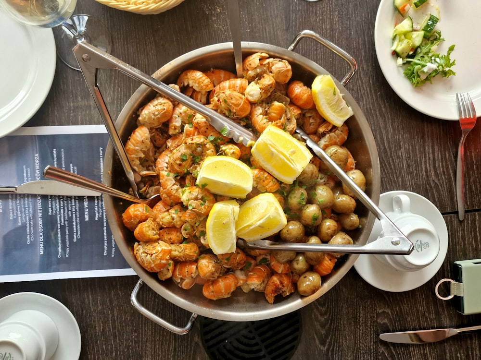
What would the silver fork measure tip to tip? Answer in a sentence.
Measured along its longest side, the silver fork is about 8.0 inches.
Would a 7 inches slot accommodate the stainless steel pan widthwise?
No
Camera-to-seafood and potato dish located at x=193, y=202 range? Answer in a sentence.
The distance from the camera to the seafood and potato dish located at x=193, y=202 comes out to 25.5 inches.
Looking at the picture, what's the actual width of the seafood and potato dish located at x=193, y=202? Answer in a sentence.
The width of the seafood and potato dish located at x=193, y=202 is 13.4 inches.
Do you know how wide the white coffee cup located at x=414, y=234 is? Answer in a sentence.
The white coffee cup located at x=414, y=234 is roughly 3.8 inches across.
Let's figure out how wide the white saucer located at x=390, y=273 is. Answer in a sentence.
The white saucer located at x=390, y=273 is approximately 6.2 inches in width.
